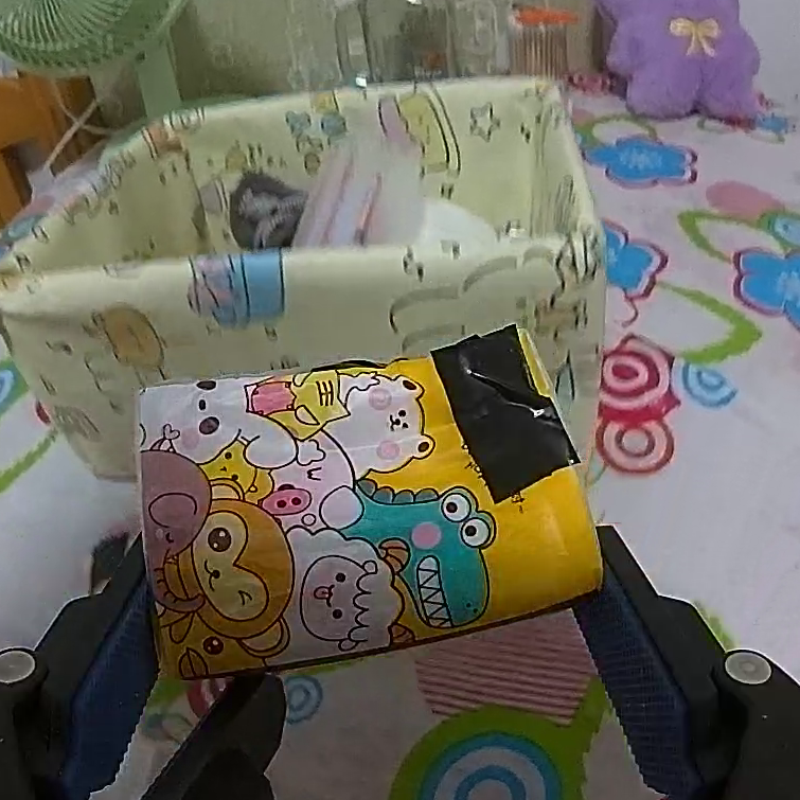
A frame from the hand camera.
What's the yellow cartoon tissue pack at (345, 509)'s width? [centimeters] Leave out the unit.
4.8
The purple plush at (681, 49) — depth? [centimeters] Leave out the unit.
43.9
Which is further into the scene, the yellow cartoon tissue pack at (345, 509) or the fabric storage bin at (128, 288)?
fabric storage bin
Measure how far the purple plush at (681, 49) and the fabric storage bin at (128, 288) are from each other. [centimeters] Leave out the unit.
47.2
